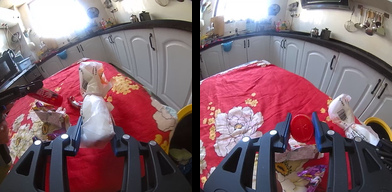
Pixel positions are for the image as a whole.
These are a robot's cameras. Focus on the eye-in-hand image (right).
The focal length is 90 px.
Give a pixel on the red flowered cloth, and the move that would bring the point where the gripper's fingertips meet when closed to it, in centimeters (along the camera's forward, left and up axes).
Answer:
(265, 88), offset (19.8, 12.0, 5.9)

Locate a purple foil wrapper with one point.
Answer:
(313, 174)

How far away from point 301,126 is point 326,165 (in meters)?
0.146

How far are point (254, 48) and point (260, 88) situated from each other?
1.283 metres

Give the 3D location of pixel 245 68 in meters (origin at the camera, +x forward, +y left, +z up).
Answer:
(0.444, 0.290, 0.155)

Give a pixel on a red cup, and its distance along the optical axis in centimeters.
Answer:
[301,128], 9.6 centimeters

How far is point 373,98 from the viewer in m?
0.484

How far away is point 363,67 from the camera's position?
18.99 inches

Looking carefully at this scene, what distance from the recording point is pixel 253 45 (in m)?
1.181

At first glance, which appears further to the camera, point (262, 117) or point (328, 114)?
point (328, 114)

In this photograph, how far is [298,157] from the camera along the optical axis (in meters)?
0.150

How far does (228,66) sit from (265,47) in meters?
0.701

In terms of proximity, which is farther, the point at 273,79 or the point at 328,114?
the point at 273,79

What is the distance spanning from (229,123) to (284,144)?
0.699ft

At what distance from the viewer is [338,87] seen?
71.8cm

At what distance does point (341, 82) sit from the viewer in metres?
0.679

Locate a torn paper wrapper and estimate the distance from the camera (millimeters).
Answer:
[299, 153], 154 millimeters

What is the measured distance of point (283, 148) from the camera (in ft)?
0.220

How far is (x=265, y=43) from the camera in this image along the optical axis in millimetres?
1294

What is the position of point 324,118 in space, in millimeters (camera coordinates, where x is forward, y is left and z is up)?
(260, -86, -70)

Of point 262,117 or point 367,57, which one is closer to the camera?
point 262,117
